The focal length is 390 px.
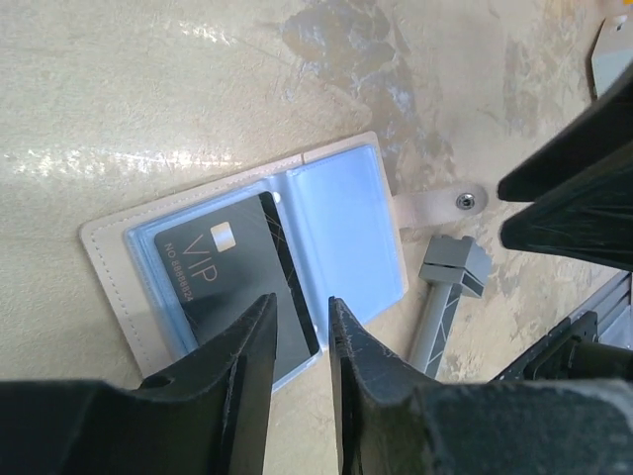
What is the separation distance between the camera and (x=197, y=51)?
15.7 centimetres

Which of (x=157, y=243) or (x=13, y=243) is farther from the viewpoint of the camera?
(x=157, y=243)

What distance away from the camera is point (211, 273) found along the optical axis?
0.16m

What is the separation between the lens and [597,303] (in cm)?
53.5

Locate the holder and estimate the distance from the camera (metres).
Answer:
(341, 213), 0.204 metres

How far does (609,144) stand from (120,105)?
22.6 centimetres

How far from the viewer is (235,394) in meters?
0.08

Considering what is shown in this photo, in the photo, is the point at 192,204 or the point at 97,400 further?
the point at 192,204

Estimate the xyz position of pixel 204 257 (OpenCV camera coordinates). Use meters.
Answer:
(-0.048, 0.007, 0.156)

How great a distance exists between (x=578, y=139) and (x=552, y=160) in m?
0.01

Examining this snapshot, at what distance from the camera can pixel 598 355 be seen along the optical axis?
0.41m

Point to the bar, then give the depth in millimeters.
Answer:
(447, 289), 251 millimeters

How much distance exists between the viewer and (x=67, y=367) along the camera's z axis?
13.5 centimetres

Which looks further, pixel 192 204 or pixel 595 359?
pixel 595 359

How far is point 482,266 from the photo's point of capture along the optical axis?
257mm

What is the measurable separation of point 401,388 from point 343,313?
0.183ft

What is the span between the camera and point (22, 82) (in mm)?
122

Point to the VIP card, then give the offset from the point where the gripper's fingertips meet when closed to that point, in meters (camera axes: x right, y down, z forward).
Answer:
(232,272), offset (-0.030, -0.011, 0.014)

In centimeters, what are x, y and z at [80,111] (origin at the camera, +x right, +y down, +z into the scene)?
(-8.4, -4.5, 13.2)

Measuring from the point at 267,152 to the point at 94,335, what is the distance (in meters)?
0.10
